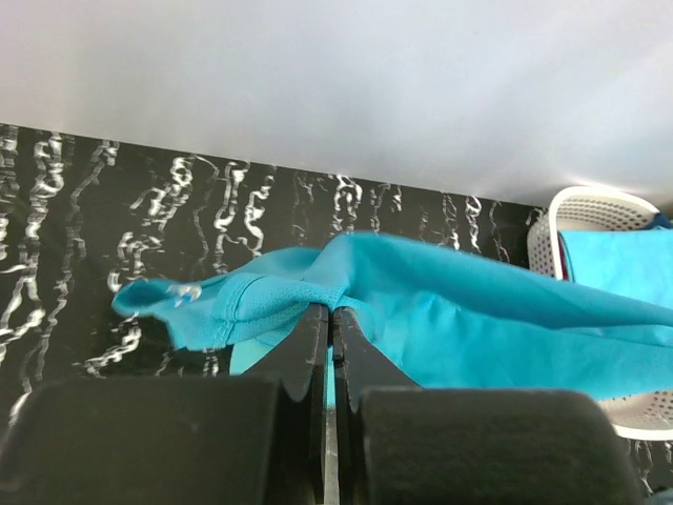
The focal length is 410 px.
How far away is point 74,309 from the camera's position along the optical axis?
475mm

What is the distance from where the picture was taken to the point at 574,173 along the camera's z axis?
0.594 meters

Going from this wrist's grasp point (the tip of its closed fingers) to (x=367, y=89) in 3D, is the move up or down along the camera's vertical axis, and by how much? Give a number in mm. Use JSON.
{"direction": "up", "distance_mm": 198}

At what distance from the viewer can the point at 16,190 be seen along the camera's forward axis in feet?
1.628

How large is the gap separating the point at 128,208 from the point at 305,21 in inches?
12.91

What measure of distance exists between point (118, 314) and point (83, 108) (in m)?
0.247

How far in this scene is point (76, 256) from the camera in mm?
493

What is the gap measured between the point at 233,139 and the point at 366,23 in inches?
9.67

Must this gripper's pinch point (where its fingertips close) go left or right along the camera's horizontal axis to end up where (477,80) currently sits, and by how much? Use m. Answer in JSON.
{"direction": "right", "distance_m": 0.146}

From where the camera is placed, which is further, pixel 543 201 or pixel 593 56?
pixel 543 201

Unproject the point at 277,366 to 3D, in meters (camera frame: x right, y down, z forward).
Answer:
(-0.013, 0.023, 0.084)

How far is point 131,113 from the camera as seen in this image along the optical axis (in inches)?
19.18

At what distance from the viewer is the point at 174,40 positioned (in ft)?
1.247

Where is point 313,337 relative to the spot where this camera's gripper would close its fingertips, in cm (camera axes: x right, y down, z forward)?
(-0.4, 0.1, -4.7)

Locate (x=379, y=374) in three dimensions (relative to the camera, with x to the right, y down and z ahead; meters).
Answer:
(0.008, 0.023, 0.080)

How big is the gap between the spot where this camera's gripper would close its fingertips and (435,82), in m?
0.355

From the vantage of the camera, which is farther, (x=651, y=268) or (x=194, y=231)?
(x=651, y=268)

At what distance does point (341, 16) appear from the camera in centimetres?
35.0

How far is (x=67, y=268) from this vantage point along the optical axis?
1.594 feet

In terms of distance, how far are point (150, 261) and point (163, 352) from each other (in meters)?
0.115

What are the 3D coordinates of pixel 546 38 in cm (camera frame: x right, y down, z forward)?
(18.8, -19.7, 36.6)

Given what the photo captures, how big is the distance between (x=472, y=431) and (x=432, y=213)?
63.2 cm

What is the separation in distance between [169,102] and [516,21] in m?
0.368

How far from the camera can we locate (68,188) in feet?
1.680

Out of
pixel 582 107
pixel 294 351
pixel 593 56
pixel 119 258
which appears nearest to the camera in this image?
pixel 294 351

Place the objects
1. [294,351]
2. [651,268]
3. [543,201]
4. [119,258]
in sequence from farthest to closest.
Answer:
[543,201]
[651,268]
[119,258]
[294,351]

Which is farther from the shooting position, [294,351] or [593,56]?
[593,56]
